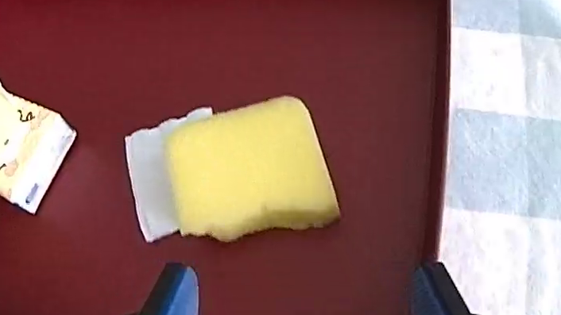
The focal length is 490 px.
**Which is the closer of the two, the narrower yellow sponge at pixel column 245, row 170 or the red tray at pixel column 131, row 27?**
The narrower yellow sponge.

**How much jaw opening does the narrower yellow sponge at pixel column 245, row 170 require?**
6.4 cm.

